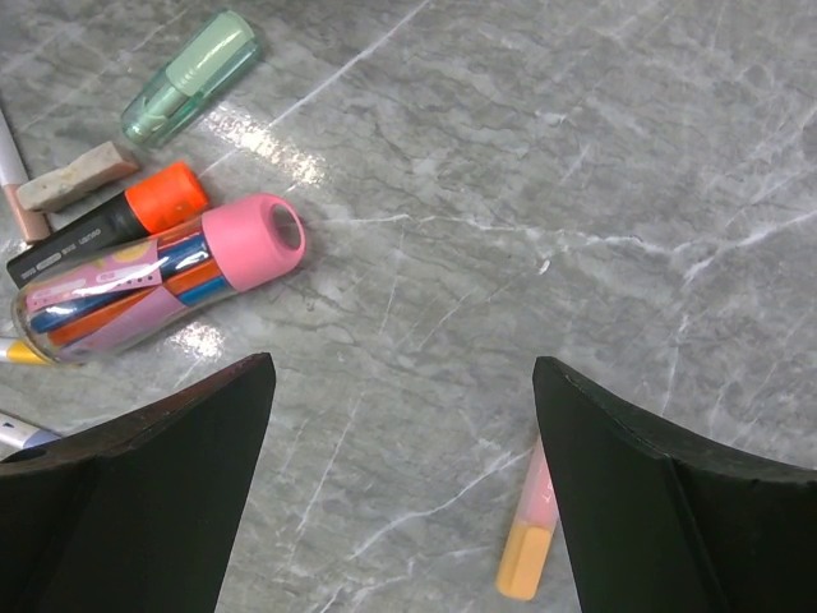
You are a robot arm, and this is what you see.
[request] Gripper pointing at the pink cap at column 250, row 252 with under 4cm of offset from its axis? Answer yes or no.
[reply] No.
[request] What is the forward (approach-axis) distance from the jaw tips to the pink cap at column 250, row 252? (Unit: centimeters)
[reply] 8.8cm.
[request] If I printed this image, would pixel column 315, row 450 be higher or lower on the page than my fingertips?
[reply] Lower.
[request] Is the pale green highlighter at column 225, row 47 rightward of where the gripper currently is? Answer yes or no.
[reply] No.
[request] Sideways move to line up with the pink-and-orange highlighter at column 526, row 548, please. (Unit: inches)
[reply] 2.6in to the right.
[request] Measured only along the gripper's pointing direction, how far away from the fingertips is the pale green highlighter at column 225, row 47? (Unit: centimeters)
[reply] 18.2cm.
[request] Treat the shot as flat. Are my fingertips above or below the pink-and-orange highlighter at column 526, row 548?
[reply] Above.
